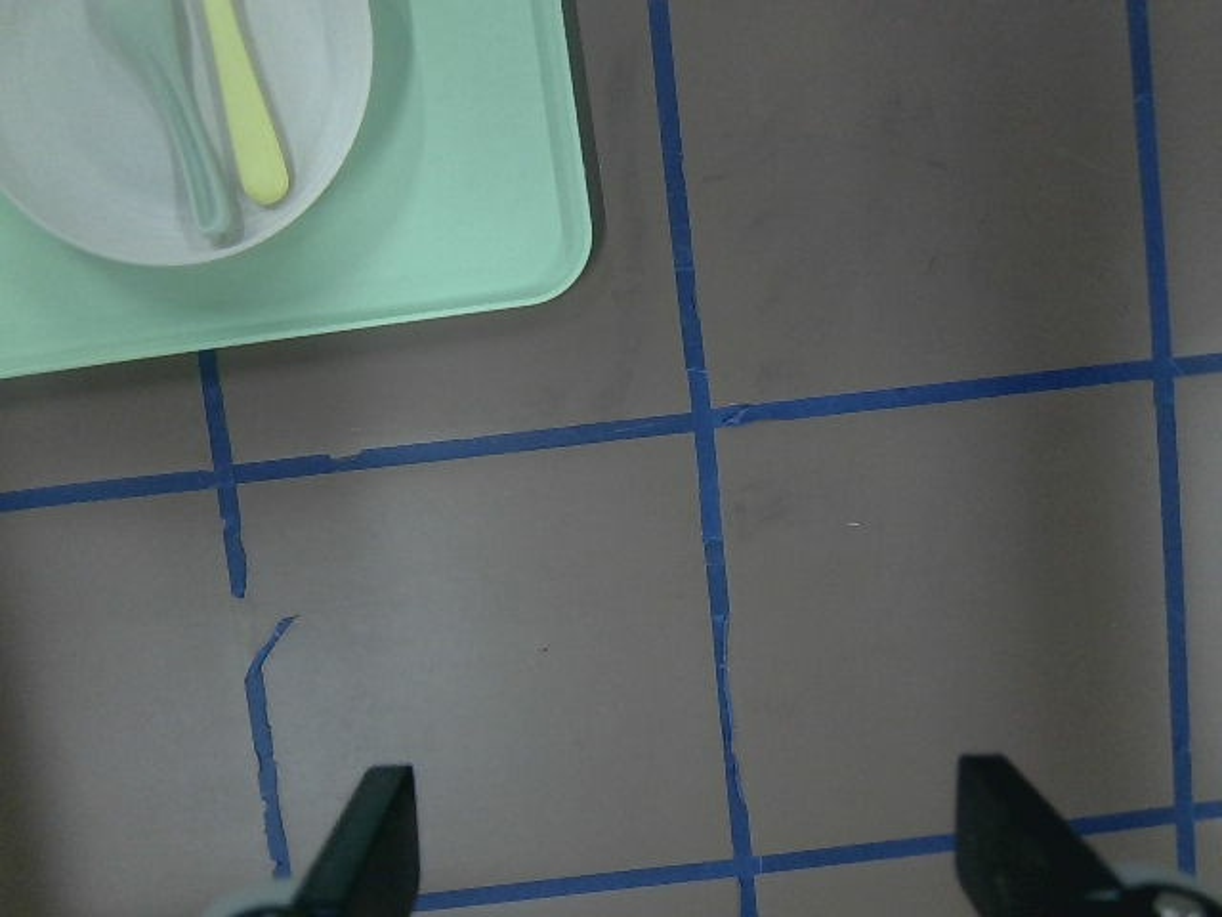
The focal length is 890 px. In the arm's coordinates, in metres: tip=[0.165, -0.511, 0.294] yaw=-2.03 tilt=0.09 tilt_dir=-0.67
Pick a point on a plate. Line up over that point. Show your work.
Plate: pixel (86, 153)
Going straight down, the gripper lands at: (634, 563)
Error right in the picture ≈ -0.260 m
Error up in the picture ≈ 0.206 m
Picture right, in the arm's axes = (cos(yaw), sin(yaw)) = (cos(-2.03), sin(-2.03)) = (-0.443, -0.896)
Picture up, in the arm's axes = (-sin(yaw), cos(yaw)) = (0.896, -0.443)
Move = error right × picture right + error up × picture up = -0.260 × (-0.443, -0.896) + 0.206 × (0.896, -0.443) = (0.300, 0.142) m
New position = tip + move = (0.165, -0.511) + (0.300, 0.142) = (0.465, -0.369) m
Length of the move = √(0.300² + 0.142²) = 0.332 m
Lined up to begin with (within 0.02 m)? 0.332 ≥ 0.02, so no
